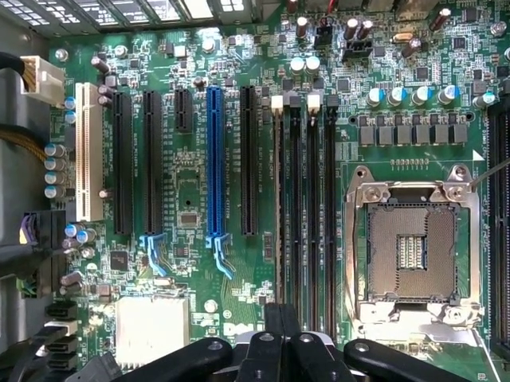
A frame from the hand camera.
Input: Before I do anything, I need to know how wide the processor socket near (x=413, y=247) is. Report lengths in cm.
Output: 7.8 centimetres
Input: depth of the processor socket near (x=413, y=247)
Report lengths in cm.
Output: 18.6 centimetres
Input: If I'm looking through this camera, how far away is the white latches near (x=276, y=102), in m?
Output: 0.177 metres
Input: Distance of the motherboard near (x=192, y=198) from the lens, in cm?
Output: 20.2 centimetres
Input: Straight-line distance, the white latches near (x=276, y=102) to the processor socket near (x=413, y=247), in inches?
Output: 4.6 inches
